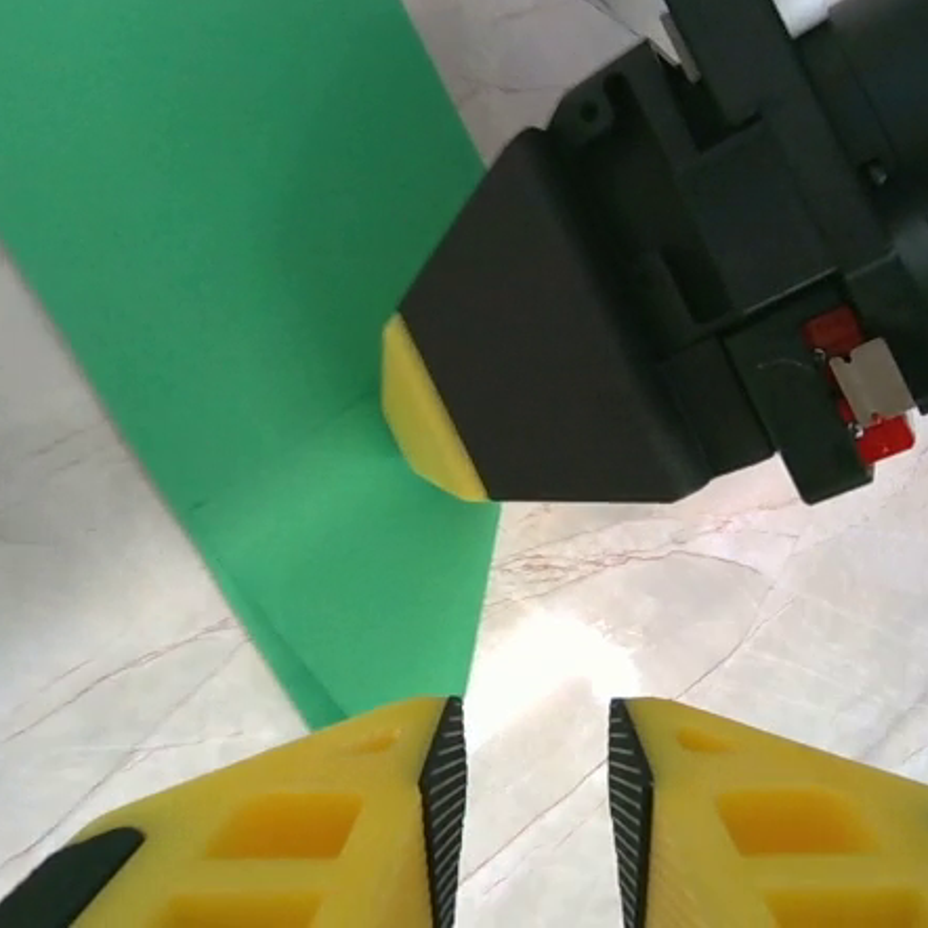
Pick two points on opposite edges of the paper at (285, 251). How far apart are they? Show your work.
Actual span ≈ 9.4 cm
Edges: (88, 377), (465, 138)
Apparent span = √((465 - 88)² + (377 - 138)²) = 446 px
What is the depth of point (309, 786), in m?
0.07
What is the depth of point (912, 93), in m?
0.10
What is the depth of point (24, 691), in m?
0.14
